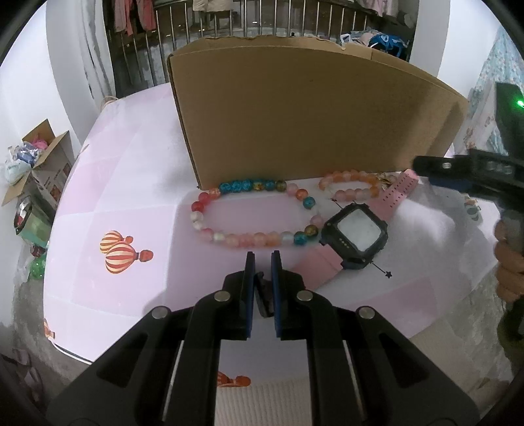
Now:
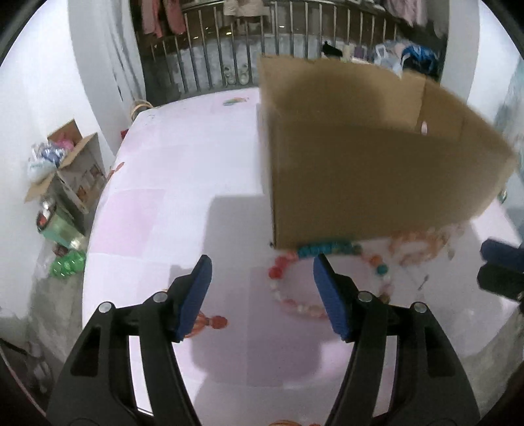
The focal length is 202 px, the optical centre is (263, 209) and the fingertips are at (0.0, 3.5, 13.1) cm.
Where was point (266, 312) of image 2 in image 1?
[186, 242]
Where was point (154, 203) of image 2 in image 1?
[109, 169]
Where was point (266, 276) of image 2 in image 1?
[189, 210]
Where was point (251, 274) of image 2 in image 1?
[177, 210]
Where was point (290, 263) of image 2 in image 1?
[212, 198]
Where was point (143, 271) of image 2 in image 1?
[92, 220]
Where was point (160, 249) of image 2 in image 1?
[109, 201]
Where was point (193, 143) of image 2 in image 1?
[149, 119]
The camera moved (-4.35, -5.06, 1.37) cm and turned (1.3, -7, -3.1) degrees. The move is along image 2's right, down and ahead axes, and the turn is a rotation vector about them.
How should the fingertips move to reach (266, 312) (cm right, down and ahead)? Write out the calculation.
Same point in image 1: (186, 242)
Lens distortion: too large to triangulate
Estimated depth ≈ 13.5 cm
Right of the camera ≈ 0.2 cm
Down from the camera ≈ 7.6 cm
From the fingertips = (right, down, depth) - fingertips = (0.2, 7.6, 13.5) - (0.0, 3.5, 13.1) = (0.2, 4.1, 0.4) cm
Between the fingers? no
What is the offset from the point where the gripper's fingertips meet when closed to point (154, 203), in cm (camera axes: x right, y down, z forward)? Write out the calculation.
Same point in image 1: (109, 169)
Lens distortion: too large to triangulate
Estimated depth ≈ 21.0 cm
Right of the camera ≈ -12.8 cm
Down from the camera ≈ -0.7 cm
From the fingertips = (right, down, depth) - fingertips = (-12.8, -0.7, 21.0) - (0.0, 3.5, 13.1) = (-12.8, -4.2, 7.9) cm
Between the fingers? no
